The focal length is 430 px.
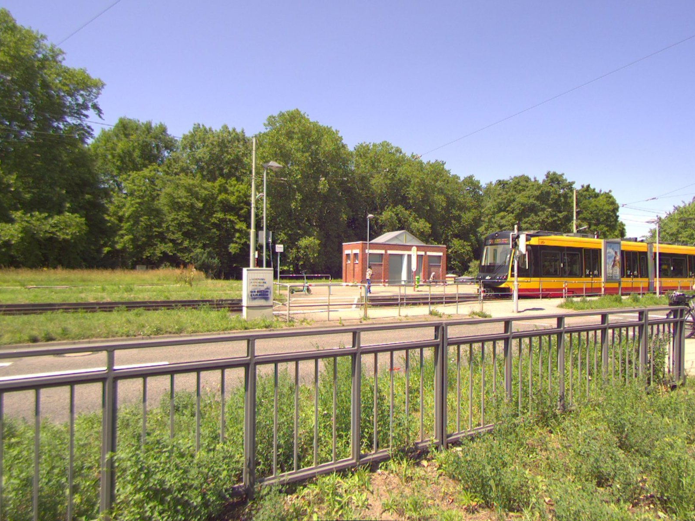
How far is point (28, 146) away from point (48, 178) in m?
2.85

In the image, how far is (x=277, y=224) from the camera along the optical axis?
5432cm

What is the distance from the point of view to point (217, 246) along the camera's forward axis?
169 ft

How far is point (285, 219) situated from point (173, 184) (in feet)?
45.2

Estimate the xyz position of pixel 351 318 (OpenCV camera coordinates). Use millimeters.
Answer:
(113, 1619, 12413)

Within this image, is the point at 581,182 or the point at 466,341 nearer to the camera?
the point at 466,341

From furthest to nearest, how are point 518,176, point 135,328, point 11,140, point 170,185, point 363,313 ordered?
point 518,176 > point 170,185 > point 11,140 > point 363,313 > point 135,328

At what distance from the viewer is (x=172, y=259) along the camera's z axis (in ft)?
161

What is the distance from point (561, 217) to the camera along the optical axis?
196 feet

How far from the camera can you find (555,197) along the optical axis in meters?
59.5

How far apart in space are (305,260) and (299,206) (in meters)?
6.70

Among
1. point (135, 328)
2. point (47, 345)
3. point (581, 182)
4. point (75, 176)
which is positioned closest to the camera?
point (47, 345)

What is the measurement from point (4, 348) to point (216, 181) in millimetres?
45336

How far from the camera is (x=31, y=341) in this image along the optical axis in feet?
28.1

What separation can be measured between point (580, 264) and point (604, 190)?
6015cm

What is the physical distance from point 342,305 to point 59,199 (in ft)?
117

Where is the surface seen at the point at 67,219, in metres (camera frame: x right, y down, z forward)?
(-24.32, -3.39, 37.64)

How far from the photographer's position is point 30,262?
3711 cm

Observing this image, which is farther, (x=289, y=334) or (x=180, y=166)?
(x=180, y=166)

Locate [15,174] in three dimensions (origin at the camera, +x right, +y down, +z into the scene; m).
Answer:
(-27.84, -6.96, 36.47)

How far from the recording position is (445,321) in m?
12.8

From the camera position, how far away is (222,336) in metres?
9.91

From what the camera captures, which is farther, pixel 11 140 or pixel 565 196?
pixel 565 196
